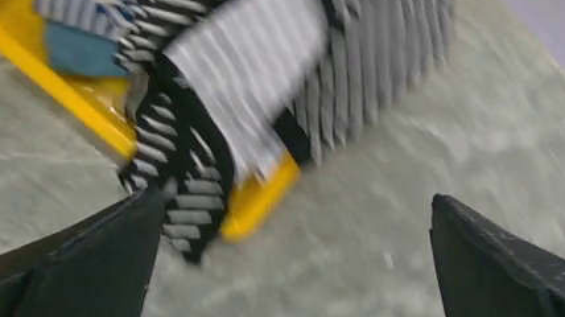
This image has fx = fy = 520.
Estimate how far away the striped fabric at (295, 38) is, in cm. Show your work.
Physical size ≈ 20.3 cm
Edges: (126, 25), (445, 51)
Size in the image = √((445 − 126)² + (51 − 25)²) = 320 px
Distance = focal length × physical size / size in the image = 520 × 20.3 / 320 = 33.0 cm
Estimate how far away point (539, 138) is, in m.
0.500
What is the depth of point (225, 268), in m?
0.392
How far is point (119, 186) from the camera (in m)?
0.377
